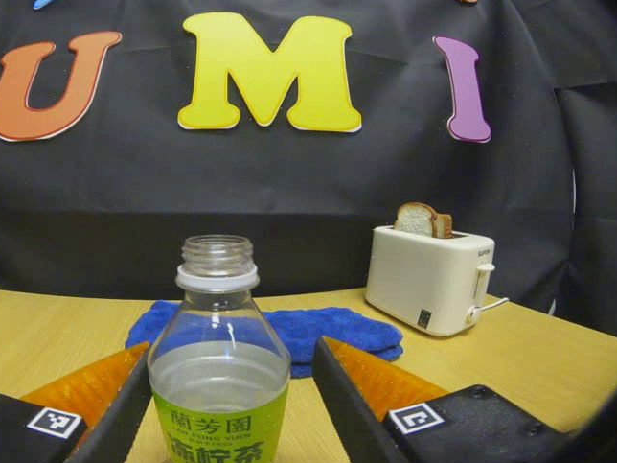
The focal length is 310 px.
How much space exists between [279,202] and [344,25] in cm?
46.0

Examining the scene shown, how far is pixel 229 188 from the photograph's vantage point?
1.551 feet

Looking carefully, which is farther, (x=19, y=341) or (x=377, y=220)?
(x=377, y=220)

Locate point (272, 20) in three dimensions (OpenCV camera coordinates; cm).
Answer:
(-3.8, -46.4, 46.4)

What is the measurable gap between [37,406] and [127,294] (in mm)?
454

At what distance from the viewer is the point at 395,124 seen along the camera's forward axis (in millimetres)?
565

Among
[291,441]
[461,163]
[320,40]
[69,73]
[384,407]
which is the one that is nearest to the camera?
[384,407]

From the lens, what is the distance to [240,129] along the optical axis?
470 millimetres

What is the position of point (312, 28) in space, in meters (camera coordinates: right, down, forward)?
(0.039, -0.454, 0.489)

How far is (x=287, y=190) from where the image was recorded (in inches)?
19.93

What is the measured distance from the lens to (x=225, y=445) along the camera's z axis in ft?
0.32

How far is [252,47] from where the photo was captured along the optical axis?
0.46m

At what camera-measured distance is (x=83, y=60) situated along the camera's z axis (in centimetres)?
36.8

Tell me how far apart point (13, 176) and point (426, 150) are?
0.81 m

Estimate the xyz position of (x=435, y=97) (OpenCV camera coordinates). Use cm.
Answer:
(30.2, -32.3, 58.2)

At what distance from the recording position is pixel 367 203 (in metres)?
0.56

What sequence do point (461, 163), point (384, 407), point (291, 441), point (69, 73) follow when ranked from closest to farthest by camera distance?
point (384, 407)
point (291, 441)
point (69, 73)
point (461, 163)

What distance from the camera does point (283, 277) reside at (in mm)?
535

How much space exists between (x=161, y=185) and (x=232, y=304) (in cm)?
39.8

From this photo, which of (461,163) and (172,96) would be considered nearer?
(172,96)

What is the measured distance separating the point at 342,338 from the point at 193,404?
0.25 meters

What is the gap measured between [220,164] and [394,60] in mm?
459

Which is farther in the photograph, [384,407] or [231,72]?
[231,72]
